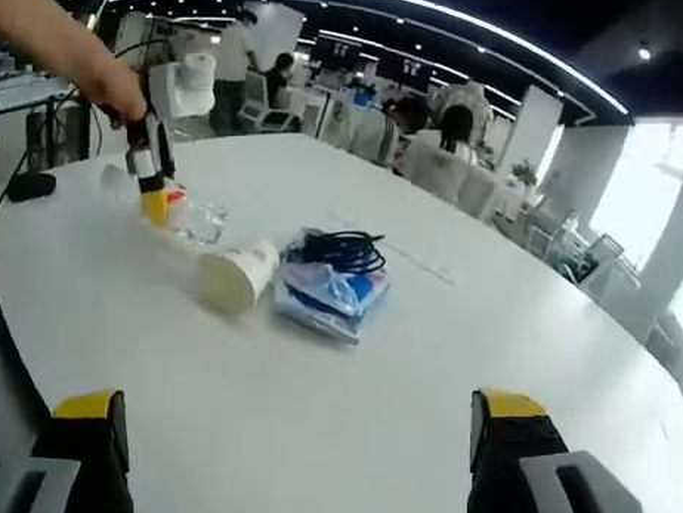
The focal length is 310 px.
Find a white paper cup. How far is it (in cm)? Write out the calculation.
Pixel: (235, 277)
Opposite edges: (233, 249), (248, 309)
Size in pixels = sqrt((248 - 233)**2 + (309 - 249)**2) = 62 px
Real size ~ 6.3 cm
Distance from the camera = focal length * real size / size in pixels = 310 * 6.3 / 62 = 31.5 cm
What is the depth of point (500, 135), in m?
4.261
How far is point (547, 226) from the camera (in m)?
2.036
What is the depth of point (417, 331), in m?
0.387
